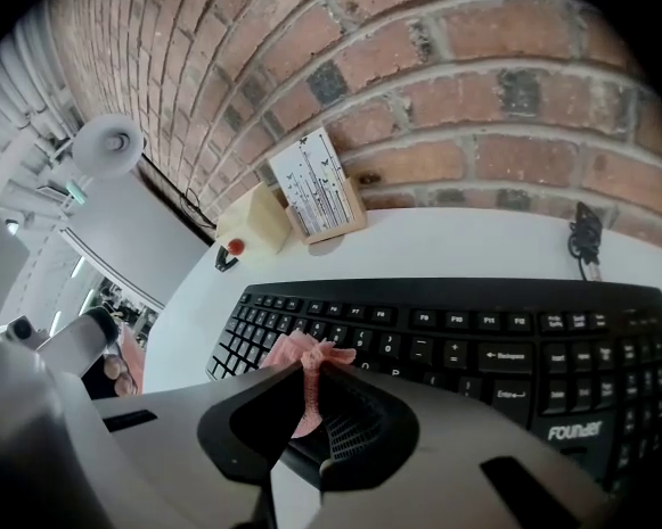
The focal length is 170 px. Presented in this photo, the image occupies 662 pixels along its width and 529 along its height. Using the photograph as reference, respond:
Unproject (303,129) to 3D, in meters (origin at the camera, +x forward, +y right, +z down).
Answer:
(0.203, -0.034, -0.187)

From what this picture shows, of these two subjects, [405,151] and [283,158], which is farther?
[283,158]

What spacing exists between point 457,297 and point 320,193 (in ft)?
0.644

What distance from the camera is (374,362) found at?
9.5cm

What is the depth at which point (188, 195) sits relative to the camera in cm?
59.7

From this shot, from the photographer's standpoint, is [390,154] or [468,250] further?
[390,154]

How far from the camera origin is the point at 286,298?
0.170 meters

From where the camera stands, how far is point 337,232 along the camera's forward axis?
241mm

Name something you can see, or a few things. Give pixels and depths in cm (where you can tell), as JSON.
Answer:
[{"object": "small pink cloth", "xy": [295, 355], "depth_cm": 10.4}, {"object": "black keyboard", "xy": [491, 333]}]

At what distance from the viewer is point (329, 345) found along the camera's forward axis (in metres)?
0.109

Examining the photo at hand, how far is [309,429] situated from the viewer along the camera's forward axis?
91mm

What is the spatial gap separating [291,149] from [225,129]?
0.182 meters

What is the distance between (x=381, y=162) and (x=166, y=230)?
1.198 metres

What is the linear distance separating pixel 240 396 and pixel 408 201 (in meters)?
0.262

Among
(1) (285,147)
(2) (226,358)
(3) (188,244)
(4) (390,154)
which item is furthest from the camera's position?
(3) (188,244)

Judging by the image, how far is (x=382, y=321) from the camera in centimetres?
11.0

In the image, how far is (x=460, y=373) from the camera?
70 mm

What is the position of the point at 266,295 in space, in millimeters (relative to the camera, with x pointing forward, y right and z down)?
(194, -77, 36)
